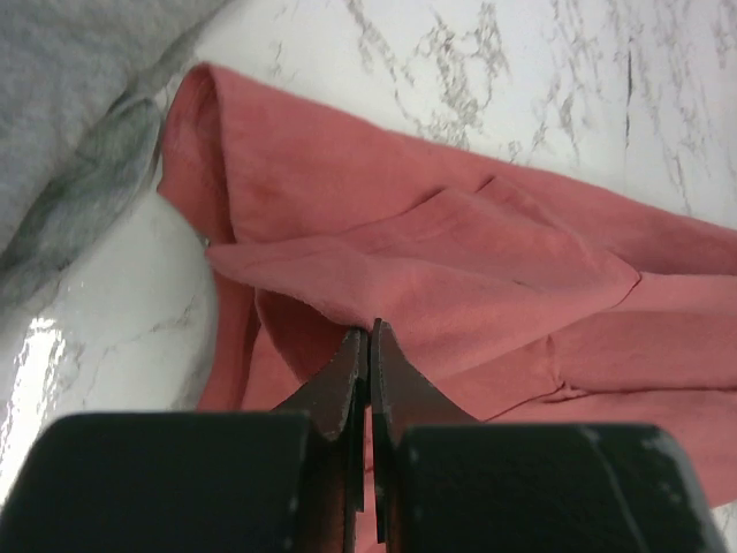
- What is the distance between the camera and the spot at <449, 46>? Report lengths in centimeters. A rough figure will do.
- About 28cm.
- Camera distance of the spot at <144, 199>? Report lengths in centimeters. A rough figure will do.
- Looks like 19cm.
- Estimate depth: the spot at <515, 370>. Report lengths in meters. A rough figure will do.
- Roughly 0.28m.
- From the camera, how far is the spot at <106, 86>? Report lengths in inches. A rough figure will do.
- Close to 6in.
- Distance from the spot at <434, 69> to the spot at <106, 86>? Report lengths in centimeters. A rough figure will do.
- 18cm
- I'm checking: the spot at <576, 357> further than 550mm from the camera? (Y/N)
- N.
